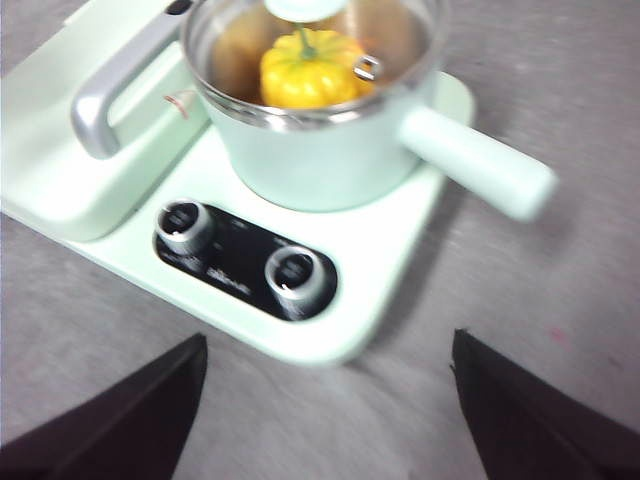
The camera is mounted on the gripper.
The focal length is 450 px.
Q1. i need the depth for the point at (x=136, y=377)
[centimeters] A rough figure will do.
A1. roughly 10 centimeters

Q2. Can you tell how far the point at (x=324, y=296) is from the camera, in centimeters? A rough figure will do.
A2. roughly 27 centimeters

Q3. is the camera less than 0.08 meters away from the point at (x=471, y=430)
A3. no

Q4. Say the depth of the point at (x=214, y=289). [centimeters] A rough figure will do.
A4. roughly 29 centimeters

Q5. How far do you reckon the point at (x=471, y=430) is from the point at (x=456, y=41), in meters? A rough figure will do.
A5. roughly 0.45 meters

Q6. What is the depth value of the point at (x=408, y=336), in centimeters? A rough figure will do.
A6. roughly 31 centimeters

